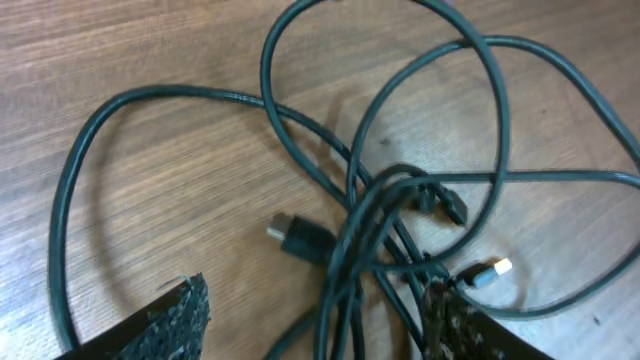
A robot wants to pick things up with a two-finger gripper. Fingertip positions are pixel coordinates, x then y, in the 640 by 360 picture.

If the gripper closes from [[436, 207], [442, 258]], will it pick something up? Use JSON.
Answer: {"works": false, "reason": "misses"}

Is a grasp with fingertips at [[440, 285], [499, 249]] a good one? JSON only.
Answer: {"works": true}

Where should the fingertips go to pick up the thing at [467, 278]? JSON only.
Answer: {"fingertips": [[464, 248], [482, 292]]}

